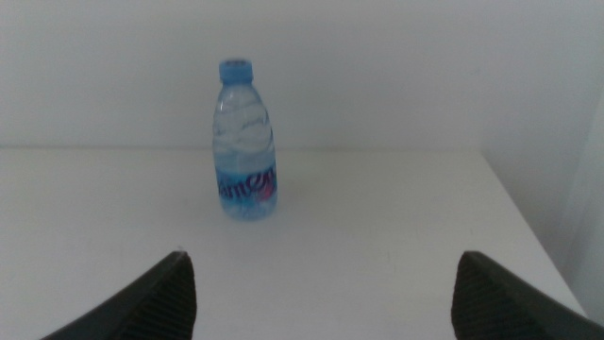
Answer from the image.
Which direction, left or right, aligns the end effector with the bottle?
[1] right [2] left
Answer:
[2]
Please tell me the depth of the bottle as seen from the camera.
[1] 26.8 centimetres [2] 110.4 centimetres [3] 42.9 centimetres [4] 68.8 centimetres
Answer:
[3]
